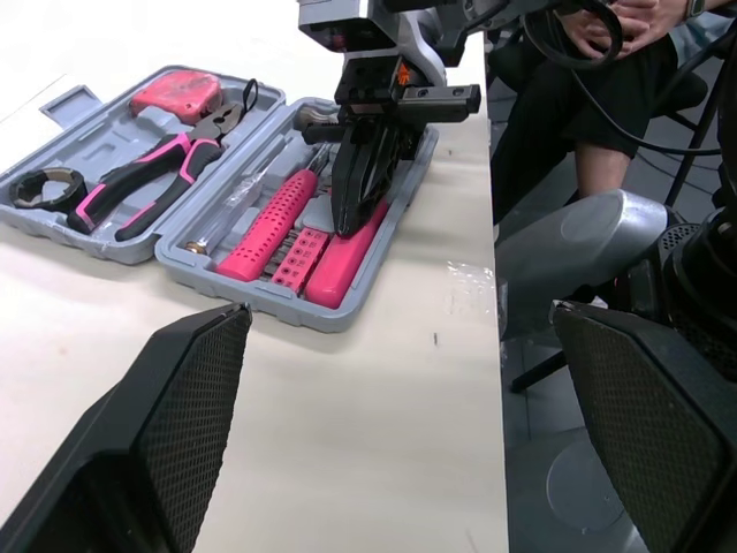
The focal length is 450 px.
Find the distance between the point at 428,316 and the camera. 0.244 m.
Need to know the nearer one: the point at 124,105 or the pink perforated handle at 275,226. The pink perforated handle at 275,226.
What's the camera's distance to the point at 241,339? 0.099 m.
how far away is the smooth pink bar at 346,260 from the pink perforated handle at 275,226 0.048 m.
